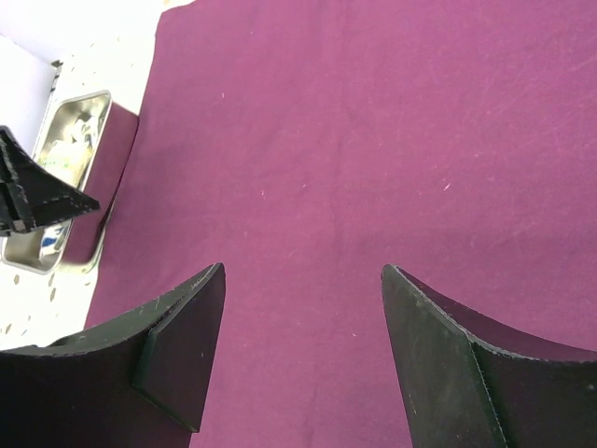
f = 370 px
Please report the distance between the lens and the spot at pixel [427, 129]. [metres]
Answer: 0.276 metres.
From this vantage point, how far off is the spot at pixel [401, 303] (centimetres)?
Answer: 11.9 centimetres.
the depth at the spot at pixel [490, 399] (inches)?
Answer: 2.4 inches.
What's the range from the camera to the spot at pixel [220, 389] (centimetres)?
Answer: 30.5 centimetres.
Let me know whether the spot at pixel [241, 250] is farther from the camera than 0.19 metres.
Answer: Yes.
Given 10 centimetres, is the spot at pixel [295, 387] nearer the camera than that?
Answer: No.
